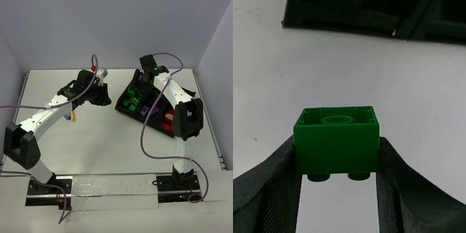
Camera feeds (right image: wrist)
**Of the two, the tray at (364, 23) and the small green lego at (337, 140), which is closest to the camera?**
The small green lego.

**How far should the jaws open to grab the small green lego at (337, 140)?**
3.3 centimetres.

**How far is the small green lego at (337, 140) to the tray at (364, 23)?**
20.3 centimetres.

